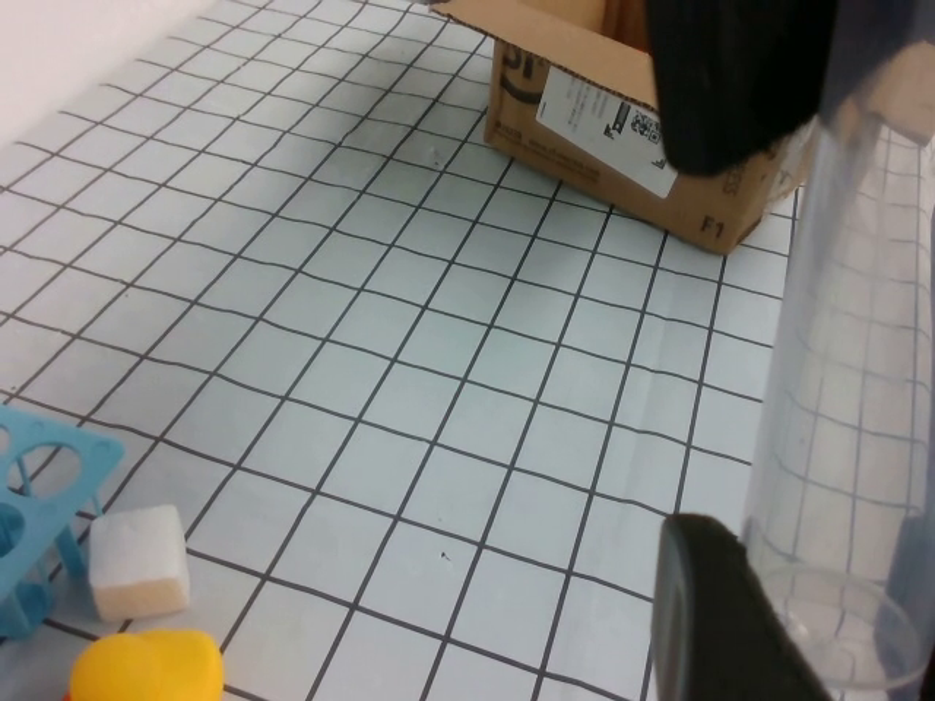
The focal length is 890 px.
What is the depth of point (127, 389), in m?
0.45
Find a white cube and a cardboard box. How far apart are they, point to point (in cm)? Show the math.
White cube: at (139, 561), depth ~ 33.7 cm
Cardboard box: at (643, 132), depth ~ 54.9 cm
Difference across the image ~ 31.6 cm
Depth difference = 54.9 - 33.7 = 21.2 cm
Distance = sqrt(difference across the image**2 + depth difference**2) = sqrt(31.6**2 + 21.2**2) = 38.1 cm
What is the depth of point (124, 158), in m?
0.62
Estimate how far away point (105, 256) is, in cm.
52.9
